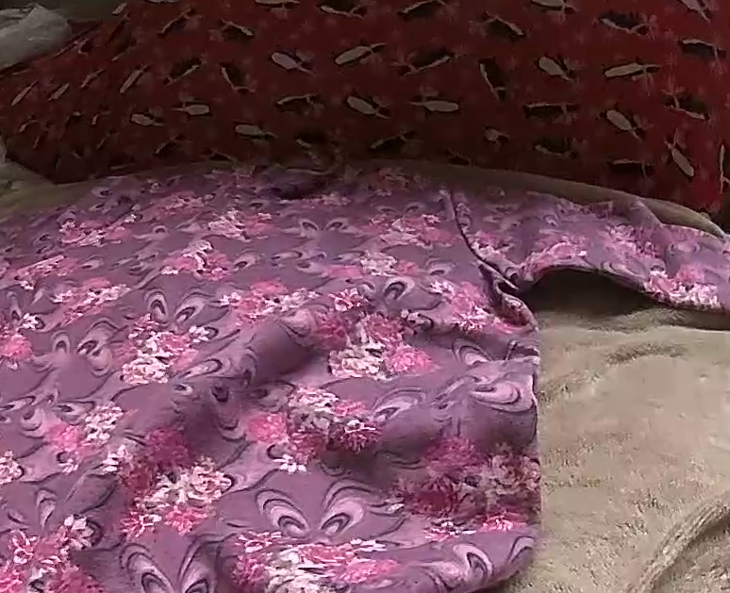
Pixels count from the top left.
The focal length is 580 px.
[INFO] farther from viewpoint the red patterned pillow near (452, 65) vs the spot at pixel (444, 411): The red patterned pillow near (452, 65)
